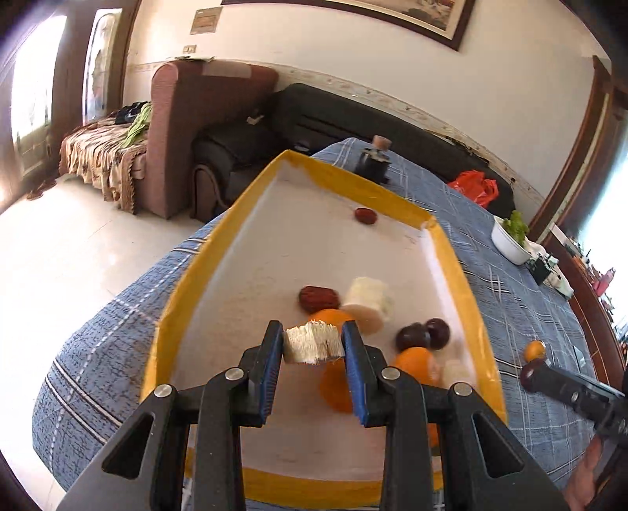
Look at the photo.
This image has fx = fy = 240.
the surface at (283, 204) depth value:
0.262 m
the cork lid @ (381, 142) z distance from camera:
0.397 m
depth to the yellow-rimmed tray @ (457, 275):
0.232 m
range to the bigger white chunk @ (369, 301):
0.161 m
